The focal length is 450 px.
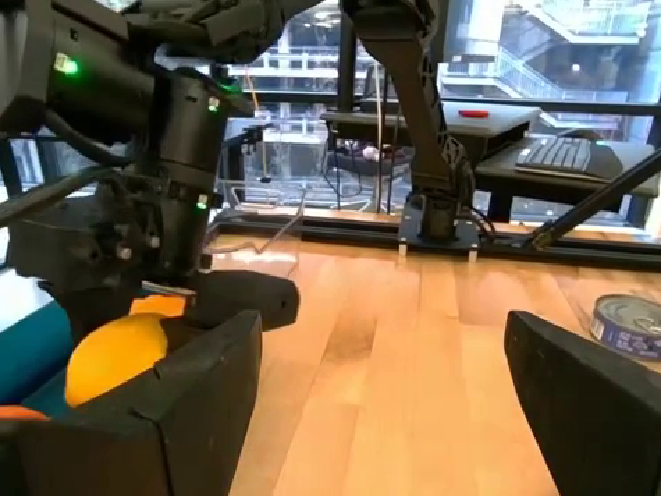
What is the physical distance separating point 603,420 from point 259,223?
72.4cm

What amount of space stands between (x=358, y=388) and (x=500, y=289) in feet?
0.97

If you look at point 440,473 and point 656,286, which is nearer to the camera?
point 440,473

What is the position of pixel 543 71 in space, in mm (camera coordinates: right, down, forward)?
(1341, -1109, 2805)

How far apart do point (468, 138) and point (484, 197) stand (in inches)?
5.72

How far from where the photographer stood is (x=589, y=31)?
269.1cm

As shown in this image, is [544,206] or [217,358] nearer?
[217,358]

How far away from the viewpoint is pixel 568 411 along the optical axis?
8.0 centimetres

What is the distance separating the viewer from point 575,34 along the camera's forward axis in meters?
2.70

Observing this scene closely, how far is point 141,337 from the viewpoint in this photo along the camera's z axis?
0.27m

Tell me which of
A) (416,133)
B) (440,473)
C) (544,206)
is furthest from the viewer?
(544,206)

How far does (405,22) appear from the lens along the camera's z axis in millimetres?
460

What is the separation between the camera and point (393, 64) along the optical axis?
1.692 feet

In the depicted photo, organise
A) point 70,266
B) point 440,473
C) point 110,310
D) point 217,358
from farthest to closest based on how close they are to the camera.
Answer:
1. point 440,473
2. point 110,310
3. point 70,266
4. point 217,358

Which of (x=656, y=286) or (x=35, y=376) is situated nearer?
(x=35, y=376)

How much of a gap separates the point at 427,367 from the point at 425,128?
312mm

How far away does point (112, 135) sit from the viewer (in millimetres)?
239

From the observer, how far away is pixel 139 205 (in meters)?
0.24

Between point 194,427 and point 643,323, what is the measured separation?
0.54 m

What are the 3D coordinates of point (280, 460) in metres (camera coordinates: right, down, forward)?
(-0.038, 0.160, 0.338)

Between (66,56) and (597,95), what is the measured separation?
3.30 m

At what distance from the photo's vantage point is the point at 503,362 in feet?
1.51

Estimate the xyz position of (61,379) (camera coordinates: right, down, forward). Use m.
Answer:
(-0.247, 0.121, 0.412)
